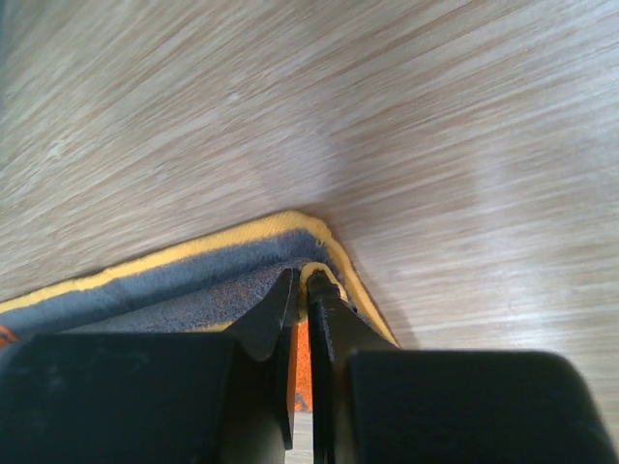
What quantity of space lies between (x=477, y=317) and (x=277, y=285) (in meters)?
0.089

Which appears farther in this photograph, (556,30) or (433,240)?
(433,240)

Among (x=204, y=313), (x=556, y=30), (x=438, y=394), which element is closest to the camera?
(x=438, y=394)

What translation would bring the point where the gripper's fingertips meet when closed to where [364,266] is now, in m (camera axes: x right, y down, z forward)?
(0.025, -0.004, 0.009)

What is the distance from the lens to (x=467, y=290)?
0.490 feet

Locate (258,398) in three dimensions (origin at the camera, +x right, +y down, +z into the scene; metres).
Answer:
(-0.009, 0.028, 0.063)

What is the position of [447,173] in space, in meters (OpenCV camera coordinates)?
(0.044, -0.019, 0.123)

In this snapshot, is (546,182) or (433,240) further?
(433,240)

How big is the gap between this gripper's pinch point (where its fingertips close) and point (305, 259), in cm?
1.4

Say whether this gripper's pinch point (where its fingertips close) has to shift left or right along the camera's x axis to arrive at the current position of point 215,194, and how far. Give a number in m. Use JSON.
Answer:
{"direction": "left", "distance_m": 0.038}

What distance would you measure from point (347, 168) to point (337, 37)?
0.042 metres

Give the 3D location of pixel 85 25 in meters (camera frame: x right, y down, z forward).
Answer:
(-0.078, -0.072, 0.130)

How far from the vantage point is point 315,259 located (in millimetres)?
160

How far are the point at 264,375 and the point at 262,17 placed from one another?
0.099 m

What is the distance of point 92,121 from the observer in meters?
0.155

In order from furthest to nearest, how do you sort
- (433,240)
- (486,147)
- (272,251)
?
(272,251) → (433,240) → (486,147)

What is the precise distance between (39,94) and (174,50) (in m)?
0.073

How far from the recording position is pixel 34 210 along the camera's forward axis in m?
0.207

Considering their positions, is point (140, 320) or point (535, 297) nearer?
point (535, 297)

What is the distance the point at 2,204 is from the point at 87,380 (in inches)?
9.49

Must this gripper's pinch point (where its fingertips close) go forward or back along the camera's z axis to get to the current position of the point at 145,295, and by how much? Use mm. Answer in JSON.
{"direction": "forward", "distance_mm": 72}

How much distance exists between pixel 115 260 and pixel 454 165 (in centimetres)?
18.4

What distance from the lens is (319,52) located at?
11.2 cm

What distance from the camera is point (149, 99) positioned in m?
0.140

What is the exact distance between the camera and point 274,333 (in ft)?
0.281

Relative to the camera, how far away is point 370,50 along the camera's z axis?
0.108 m

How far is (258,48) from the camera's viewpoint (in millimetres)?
117
